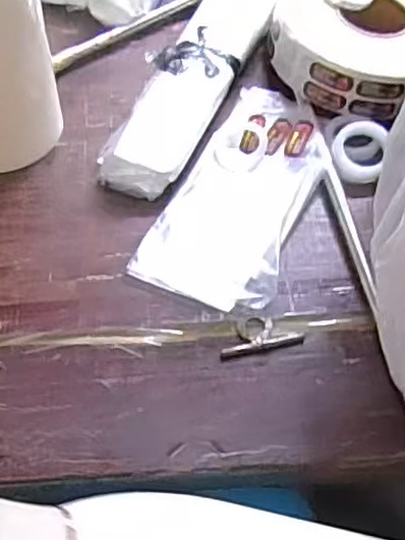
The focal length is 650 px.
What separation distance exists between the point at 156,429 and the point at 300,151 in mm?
330

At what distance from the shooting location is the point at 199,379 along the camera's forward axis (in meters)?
0.54

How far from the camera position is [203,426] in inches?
20.18

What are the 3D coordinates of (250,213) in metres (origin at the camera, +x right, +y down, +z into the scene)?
(0.044, -0.052, 0.630)

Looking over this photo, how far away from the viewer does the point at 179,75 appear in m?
0.69

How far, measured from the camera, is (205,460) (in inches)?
19.59

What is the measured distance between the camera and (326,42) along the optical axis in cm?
69.9

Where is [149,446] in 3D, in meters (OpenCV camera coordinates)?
(-0.042, 0.141, 0.501)

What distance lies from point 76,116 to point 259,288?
0.30 meters

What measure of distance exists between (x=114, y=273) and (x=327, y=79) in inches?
11.94

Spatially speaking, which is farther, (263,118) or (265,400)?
(263,118)

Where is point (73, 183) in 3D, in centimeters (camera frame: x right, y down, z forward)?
(-13.0, -8.6, 65.1)

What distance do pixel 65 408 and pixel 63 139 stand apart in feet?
1.01

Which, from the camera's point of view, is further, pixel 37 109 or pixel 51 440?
pixel 37 109

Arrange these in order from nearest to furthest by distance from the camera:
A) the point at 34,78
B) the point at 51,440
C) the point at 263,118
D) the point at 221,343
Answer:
the point at 51,440, the point at 221,343, the point at 34,78, the point at 263,118

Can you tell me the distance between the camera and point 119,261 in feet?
1.96

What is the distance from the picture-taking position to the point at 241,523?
334 mm

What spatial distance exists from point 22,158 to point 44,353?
22.5 centimetres

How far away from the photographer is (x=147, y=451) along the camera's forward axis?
0.50 m

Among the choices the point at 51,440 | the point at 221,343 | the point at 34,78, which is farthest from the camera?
the point at 34,78

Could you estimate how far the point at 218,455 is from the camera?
1.640 feet

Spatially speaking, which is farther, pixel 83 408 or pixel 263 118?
pixel 263 118

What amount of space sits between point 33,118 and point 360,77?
327 mm
